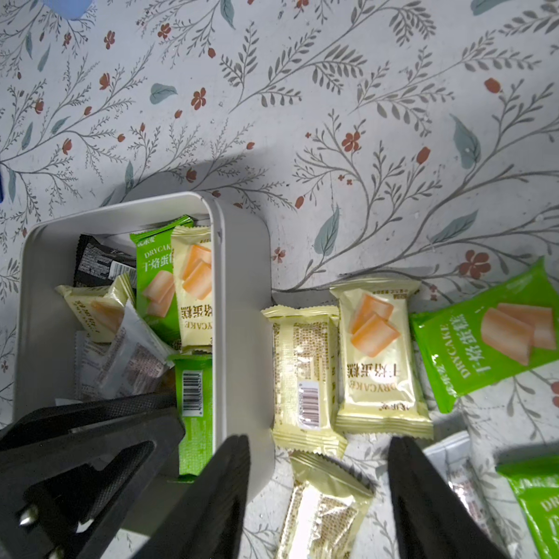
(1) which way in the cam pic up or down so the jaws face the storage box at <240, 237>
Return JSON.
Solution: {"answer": "up"}
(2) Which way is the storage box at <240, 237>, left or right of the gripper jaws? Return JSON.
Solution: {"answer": "left"}
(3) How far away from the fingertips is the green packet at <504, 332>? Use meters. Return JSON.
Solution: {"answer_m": 0.115}
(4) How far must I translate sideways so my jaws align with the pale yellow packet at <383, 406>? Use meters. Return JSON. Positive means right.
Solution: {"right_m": 0.034}
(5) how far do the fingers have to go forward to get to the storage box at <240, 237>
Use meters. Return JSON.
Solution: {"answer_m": 0.122}
